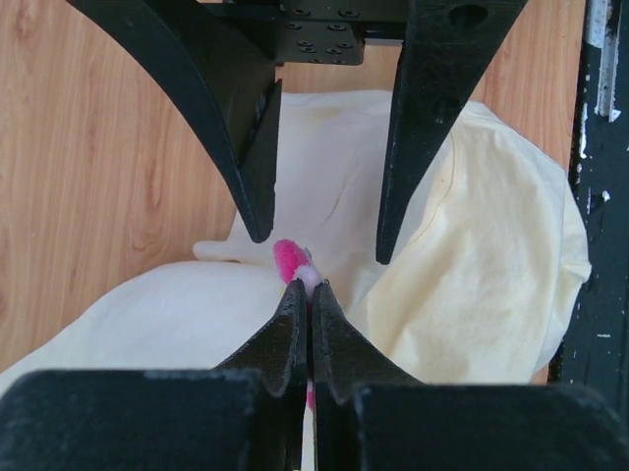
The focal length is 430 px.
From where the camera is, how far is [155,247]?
1.338 feet

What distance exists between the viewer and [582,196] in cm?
32.3

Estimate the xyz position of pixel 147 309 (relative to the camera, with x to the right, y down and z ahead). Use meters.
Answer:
(-0.147, 0.065, 0.373)

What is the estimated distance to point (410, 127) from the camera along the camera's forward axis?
0.123m

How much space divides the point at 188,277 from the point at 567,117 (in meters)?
0.331

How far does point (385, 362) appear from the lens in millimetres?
81

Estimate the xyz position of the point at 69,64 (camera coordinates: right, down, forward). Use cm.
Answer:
(-25.9, -18.1, 44.7)

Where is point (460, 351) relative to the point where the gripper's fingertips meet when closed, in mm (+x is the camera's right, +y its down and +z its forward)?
(105, 64, 151)

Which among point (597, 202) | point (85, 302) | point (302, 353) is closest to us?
point (302, 353)

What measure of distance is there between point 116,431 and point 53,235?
481 millimetres

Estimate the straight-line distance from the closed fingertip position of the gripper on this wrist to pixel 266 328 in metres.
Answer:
0.052

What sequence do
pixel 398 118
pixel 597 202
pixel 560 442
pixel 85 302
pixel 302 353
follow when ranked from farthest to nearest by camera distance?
pixel 85 302 > pixel 597 202 > pixel 398 118 > pixel 302 353 > pixel 560 442

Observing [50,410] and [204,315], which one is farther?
[204,315]

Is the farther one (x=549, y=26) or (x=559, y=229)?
(x=549, y=26)

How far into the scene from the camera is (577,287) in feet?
0.989

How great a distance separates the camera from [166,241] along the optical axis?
1.331ft

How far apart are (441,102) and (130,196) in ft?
1.225

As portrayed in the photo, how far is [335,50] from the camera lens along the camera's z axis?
6.06 inches

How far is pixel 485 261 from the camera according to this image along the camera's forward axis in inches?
12.41

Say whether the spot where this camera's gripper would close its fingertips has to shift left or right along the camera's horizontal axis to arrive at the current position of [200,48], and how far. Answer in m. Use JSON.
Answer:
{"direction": "left", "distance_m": 0.030}

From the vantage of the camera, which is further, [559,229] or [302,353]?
[559,229]

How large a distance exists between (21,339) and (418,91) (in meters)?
0.491

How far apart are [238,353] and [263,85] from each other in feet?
0.374

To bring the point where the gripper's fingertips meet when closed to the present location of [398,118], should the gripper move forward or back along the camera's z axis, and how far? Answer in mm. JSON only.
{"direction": "back", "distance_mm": 27}

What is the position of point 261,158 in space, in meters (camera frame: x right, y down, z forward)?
(-0.021, -0.030, 0.167)

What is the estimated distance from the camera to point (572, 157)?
327 millimetres

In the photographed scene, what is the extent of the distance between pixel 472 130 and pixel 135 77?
12.91 inches
